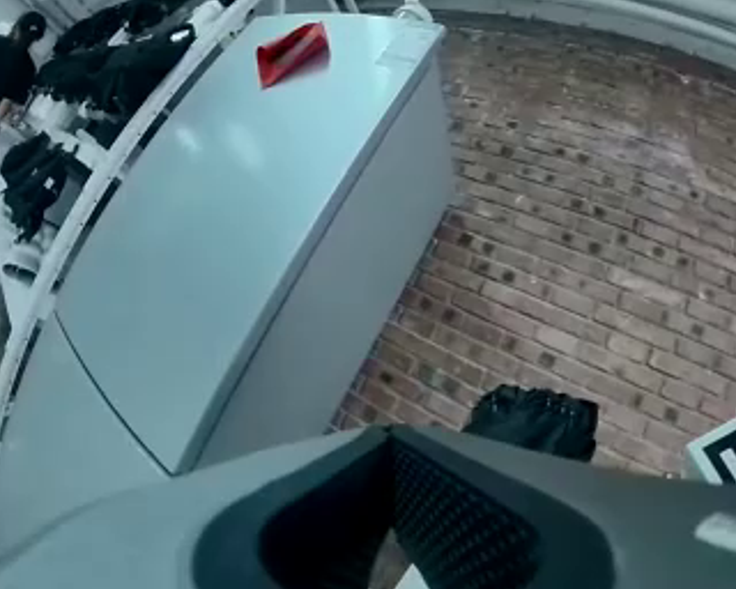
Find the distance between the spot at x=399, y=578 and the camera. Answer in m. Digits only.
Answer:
0.817
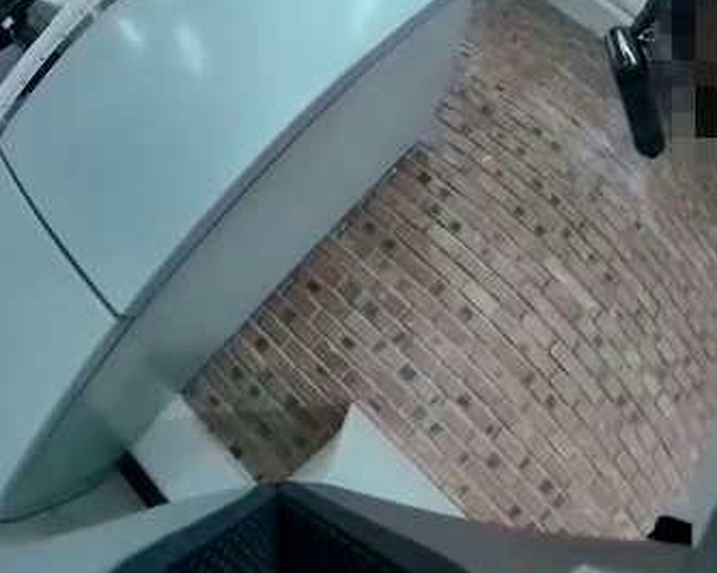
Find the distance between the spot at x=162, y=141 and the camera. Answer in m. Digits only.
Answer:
0.368
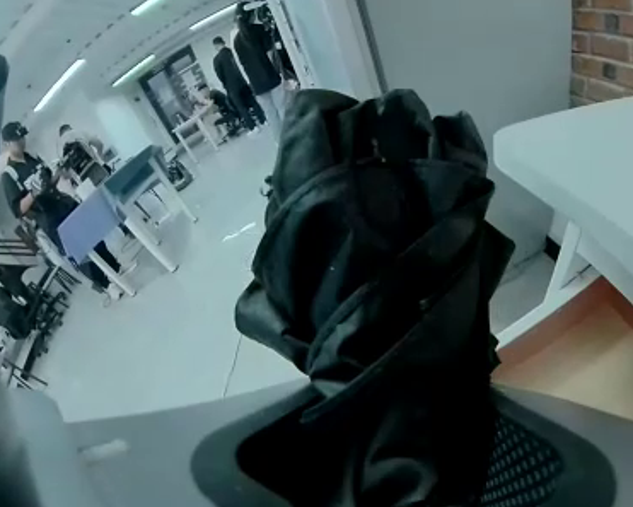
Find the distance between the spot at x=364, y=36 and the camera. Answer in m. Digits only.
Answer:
0.319
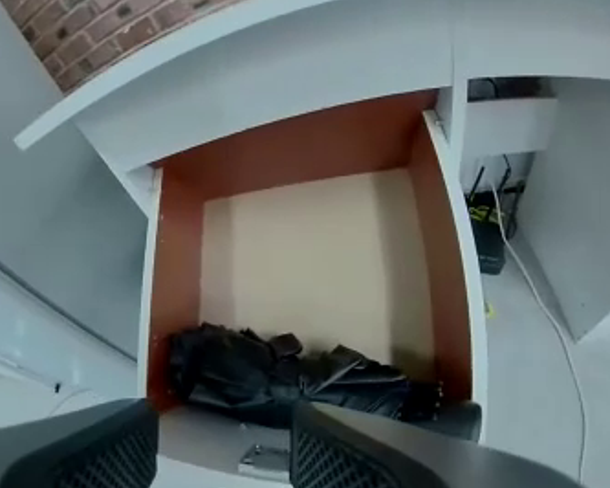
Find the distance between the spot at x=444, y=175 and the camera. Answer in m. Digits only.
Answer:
0.236
